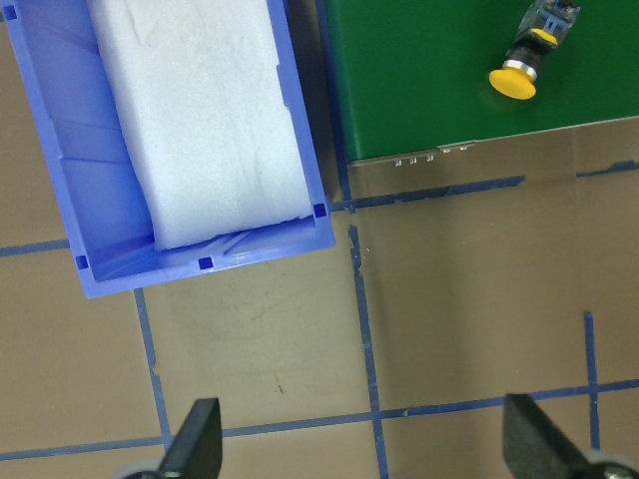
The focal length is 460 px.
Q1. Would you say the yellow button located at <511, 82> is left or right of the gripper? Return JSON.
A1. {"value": "right"}

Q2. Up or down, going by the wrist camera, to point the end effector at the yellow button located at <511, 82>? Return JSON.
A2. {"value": "up"}

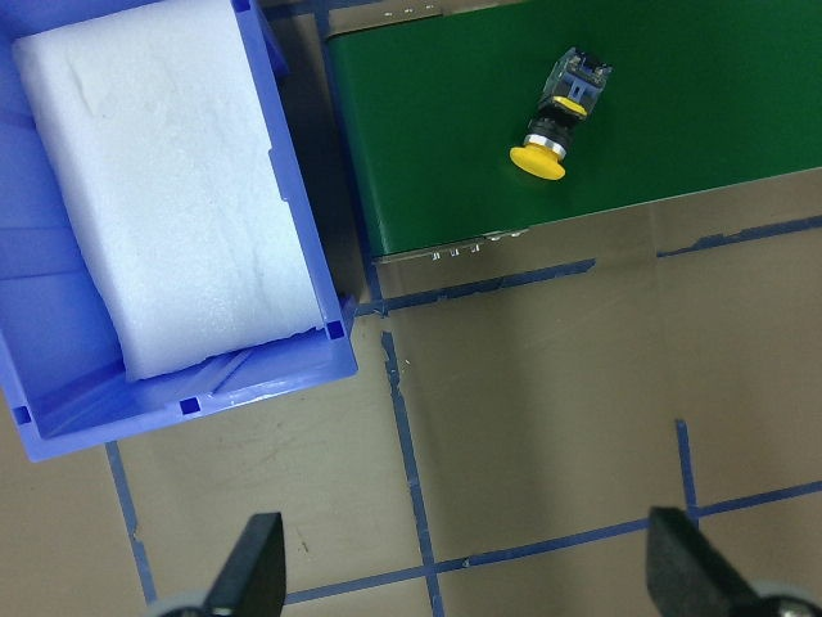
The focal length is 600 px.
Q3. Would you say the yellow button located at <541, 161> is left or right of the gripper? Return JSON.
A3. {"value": "right"}

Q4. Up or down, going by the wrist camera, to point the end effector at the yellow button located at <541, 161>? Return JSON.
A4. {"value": "up"}

